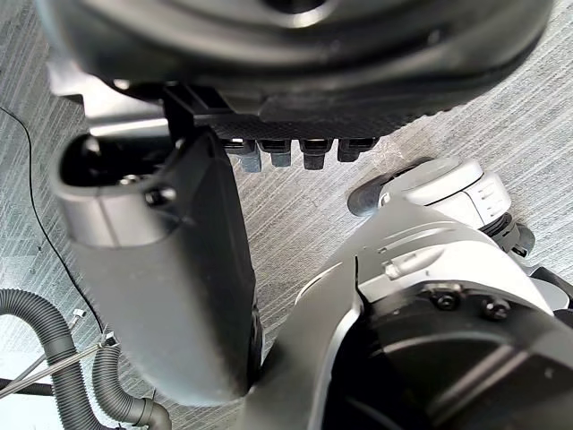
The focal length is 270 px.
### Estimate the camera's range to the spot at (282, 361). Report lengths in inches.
3.0

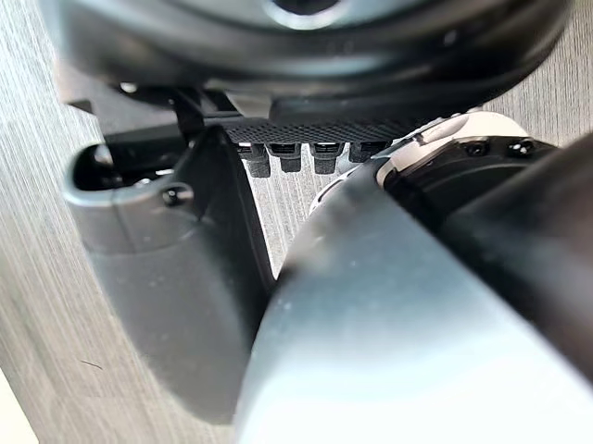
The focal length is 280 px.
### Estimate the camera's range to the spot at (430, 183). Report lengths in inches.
4.3

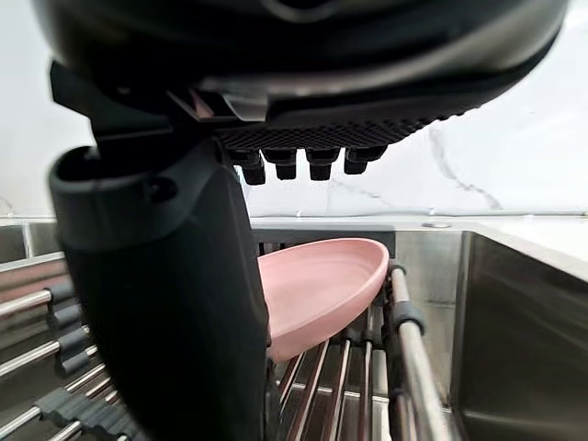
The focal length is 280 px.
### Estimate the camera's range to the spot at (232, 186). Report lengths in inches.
2.4

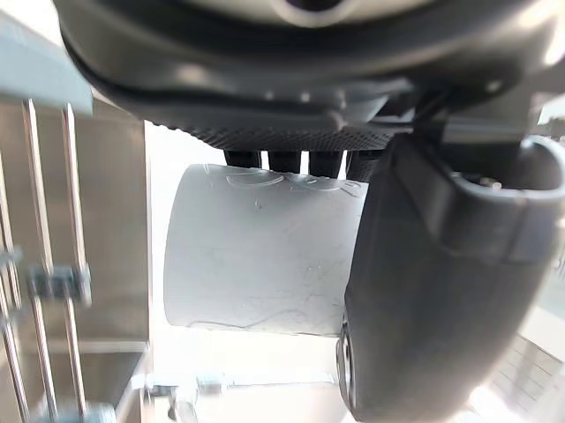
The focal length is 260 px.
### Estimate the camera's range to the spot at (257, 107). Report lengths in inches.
2.1

